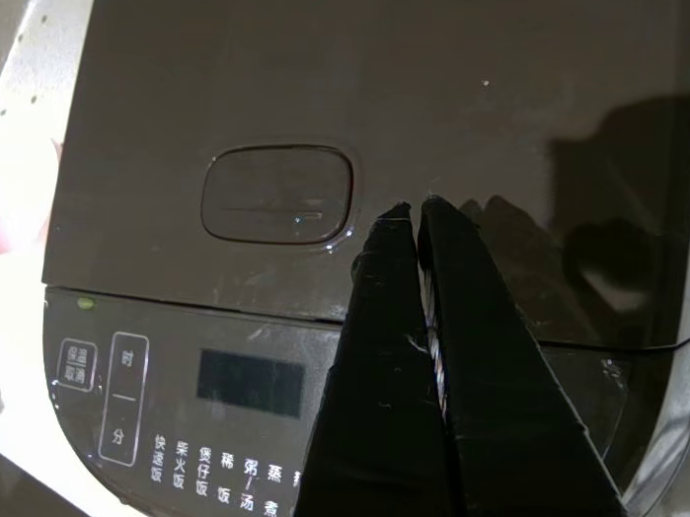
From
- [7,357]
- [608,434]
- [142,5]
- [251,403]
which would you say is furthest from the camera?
[7,357]

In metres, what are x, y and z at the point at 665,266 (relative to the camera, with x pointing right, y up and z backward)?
(0.078, -0.002, -0.153)

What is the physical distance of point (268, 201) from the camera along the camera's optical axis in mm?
211

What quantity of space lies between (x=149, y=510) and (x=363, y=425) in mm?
173

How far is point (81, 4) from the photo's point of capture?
65.3 centimetres

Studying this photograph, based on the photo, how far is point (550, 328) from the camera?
16.3 centimetres

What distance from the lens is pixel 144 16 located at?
0.262 meters

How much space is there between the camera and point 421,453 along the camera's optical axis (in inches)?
3.01

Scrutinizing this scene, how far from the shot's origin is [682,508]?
29.6 centimetres

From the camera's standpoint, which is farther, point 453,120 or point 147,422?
point 147,422

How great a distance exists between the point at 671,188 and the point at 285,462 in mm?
134

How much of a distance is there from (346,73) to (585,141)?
0.079m

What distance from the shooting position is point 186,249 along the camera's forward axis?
0.228 m

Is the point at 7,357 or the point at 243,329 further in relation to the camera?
the point at 7,357

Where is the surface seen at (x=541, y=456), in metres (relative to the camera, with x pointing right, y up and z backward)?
(0.023, -0.023, -0.074)

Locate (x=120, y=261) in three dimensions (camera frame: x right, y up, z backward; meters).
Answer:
(-0.084, -0.001, -0.245)

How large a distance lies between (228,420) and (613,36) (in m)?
0.161

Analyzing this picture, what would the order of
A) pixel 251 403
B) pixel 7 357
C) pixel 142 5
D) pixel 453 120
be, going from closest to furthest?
pixel 453 120, pixel 251 403, pixel 142 5, pixel 7 357

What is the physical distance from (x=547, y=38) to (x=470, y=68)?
2.2cm

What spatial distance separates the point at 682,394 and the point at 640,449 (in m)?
0.024

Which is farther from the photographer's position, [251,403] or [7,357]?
[7,357]

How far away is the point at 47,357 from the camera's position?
0.263 metres

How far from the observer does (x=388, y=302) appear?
4.19 inches
